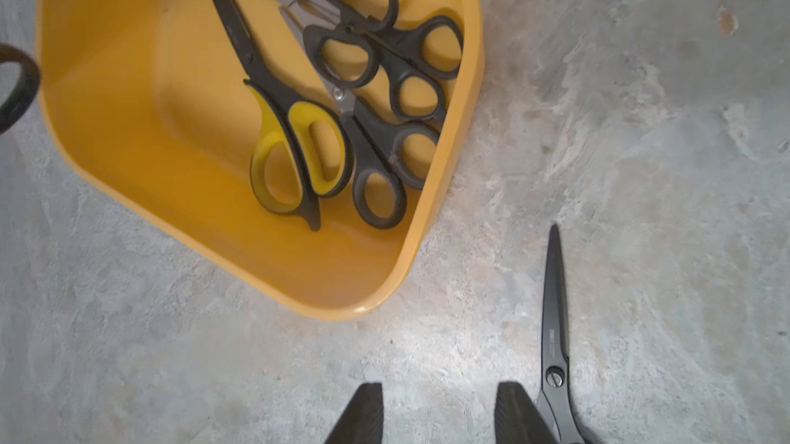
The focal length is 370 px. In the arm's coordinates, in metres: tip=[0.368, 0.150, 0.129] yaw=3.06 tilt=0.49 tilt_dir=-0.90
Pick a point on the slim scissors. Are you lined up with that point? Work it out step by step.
Slim scissors: at (394, 49)
Spot straight below the gripper: (513, 261)
Gap right in the image ~ -0.065 m
Gap up in the image ~ 0.107 m
Image right, in the arm's axes = (cos(yaw), sin(yaw)) = (cos(3.06), sin(3.06)) = (-0.997, 0.082)
Image up, in the arm's axes = (-sin(yaw), cos(yaw)) = (-0.082, -0.997)
Move = gap right * image right + gap up * image up = -0.065 * (-0.997, 0.082) + 0.107 * (-0.082, -0.997) = (0.056, -0.112) m
New position = tip + move = (0.368, 0.150) + (0.056, -0.112) = (0.424, 0.038) m
Length of the move = sqrt(0.056**2 + (-0.112)**2) = 0.125 m
Lined up (within 0.02 m)? 0.125 >= 0.02, so no
